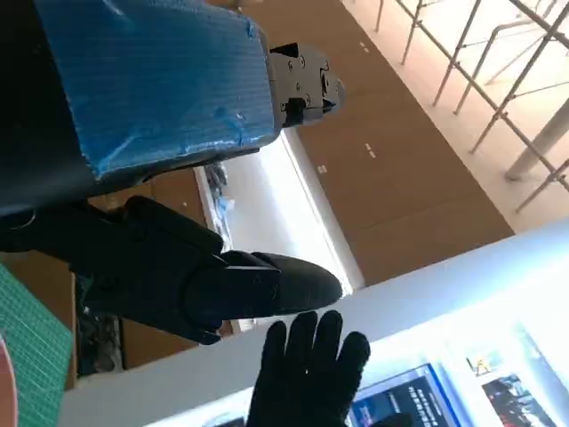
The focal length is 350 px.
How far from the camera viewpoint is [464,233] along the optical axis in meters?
1.762

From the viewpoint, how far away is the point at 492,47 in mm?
2549

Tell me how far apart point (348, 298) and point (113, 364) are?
1163 mm

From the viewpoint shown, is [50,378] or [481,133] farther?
[481,133]

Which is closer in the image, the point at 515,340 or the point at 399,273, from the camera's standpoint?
the point at 515,340

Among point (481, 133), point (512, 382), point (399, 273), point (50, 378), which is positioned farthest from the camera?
point (481, 133)

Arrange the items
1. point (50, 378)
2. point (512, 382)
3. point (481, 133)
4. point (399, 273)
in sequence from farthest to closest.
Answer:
point (481, 133)
point (399, 273)
point (512, 382)
point (50, 378)

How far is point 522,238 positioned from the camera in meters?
1.067

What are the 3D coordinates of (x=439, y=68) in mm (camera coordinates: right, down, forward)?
(1235, -1160, 2733)

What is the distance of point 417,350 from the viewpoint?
1041 millimetres

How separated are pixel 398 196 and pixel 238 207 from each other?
3.163 ft

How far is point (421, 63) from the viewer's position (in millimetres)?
2796

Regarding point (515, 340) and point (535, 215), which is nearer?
point (515, 340)

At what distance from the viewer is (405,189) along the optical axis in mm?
1923

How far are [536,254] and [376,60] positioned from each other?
1.857m

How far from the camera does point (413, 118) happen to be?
2.156 metres

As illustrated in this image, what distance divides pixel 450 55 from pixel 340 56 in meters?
0.859

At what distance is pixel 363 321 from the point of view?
3.195 ft

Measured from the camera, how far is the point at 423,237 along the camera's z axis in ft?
5.816

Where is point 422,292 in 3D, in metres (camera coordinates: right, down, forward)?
(0.402, 0.221, 1.002)

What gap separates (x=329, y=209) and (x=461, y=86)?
62.18 inches

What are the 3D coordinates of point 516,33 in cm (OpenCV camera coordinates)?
(168.9, -131.8, 249.6)

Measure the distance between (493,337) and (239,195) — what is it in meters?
1.605
